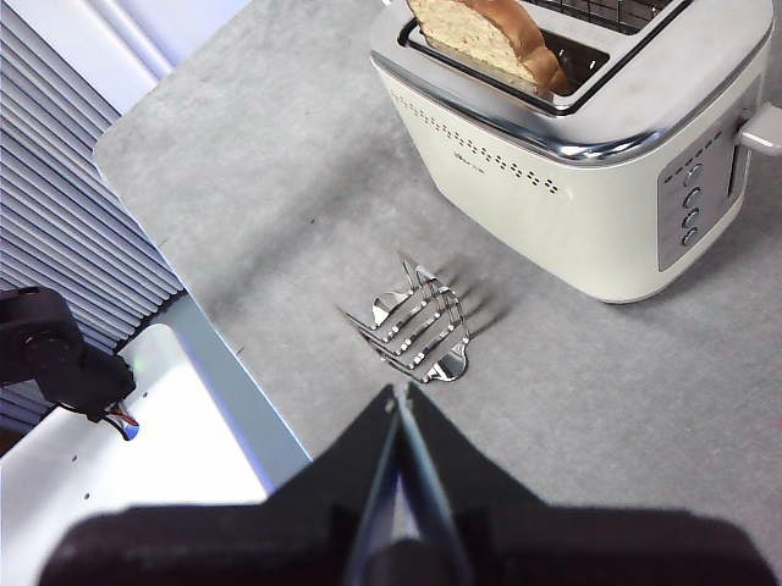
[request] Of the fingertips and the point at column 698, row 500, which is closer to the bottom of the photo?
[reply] The point at column 698, row 500
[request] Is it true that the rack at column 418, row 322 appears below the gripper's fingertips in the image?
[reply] No
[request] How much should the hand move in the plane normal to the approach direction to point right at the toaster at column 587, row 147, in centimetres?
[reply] 9.5 centimetres right and 3.8 centimetres up
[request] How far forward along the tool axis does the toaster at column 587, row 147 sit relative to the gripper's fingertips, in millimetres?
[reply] About 188 millimetres
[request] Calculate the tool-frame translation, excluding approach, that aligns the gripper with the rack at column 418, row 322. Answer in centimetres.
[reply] 1.5 centimetres right and 12.9 centimetres down
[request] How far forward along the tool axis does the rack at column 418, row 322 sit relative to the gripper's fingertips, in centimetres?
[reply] About 33.7 centimetres
